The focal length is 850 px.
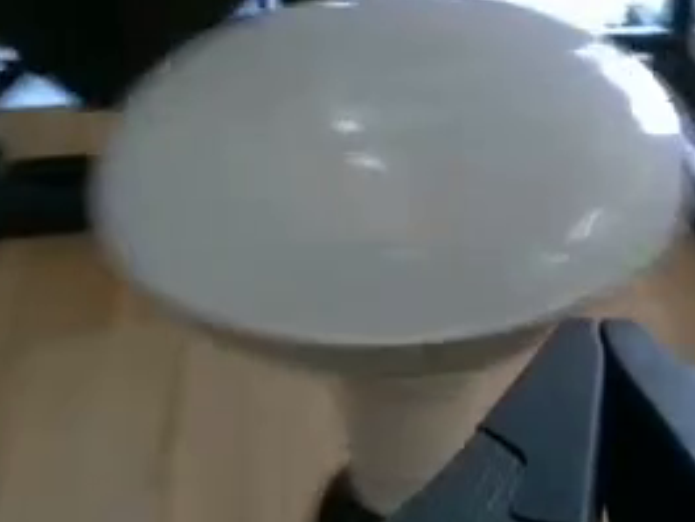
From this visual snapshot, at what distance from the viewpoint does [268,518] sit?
455 millimetres

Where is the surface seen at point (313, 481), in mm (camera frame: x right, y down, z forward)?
(-15, 116, 468)

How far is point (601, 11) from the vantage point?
250.4 centimetres

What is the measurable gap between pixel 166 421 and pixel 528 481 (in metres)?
0.464

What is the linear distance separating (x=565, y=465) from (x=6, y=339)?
550 mm

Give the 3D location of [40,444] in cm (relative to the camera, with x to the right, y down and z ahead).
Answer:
(-16.0, 9.8, 50.5)

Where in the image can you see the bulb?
[392, 221]

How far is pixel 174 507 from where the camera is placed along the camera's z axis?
1.527ft

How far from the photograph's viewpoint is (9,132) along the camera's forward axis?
743mm

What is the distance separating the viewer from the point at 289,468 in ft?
1.565

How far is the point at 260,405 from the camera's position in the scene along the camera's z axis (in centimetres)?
51.2

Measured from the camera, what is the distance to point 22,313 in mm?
588

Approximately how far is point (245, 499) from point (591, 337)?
1.294 feet

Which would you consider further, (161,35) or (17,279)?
(17,279)

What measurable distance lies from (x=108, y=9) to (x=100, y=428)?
13.82 inches

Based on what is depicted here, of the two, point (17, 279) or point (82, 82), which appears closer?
point (82, 82)

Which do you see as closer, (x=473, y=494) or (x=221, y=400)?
(x=473, y=494)

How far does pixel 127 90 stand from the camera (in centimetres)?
22.0
